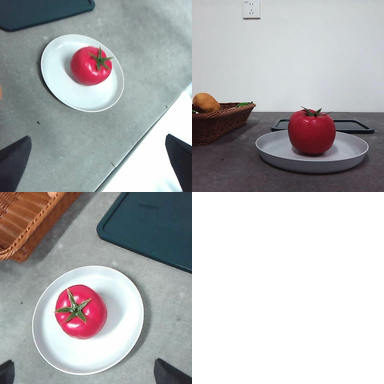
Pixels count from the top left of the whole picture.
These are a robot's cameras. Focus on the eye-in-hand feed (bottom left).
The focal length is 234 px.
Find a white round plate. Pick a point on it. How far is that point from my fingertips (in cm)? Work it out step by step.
Where the fingertips would meet: pixel (86, 366), depth ~ 12.3 cm
White round plate: pixel (121, 327), depth ~ 36.3 cm
Forward = object depth - fingertip depth = 36.3 - 12.3 = 24.0 cm
Right of the fingertips ~ 5.8 cm
Down from the fingertips ~ -0.3 cm
Total distance = sqrt(forward**2 + right**2 + down**2) = sqrt(24.0**2 + 5.8**2 + (-0.3)**2) = 24.7 cm
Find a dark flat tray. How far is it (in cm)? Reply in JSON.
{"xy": [179, 230], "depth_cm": 39.8}
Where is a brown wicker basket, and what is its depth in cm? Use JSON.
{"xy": [13, 217], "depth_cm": 53.6}
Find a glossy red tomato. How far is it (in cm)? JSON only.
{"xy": [80, 311], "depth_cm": 32.4}
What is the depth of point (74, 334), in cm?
33.5
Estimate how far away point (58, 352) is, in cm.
37.9
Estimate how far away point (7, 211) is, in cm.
54.9
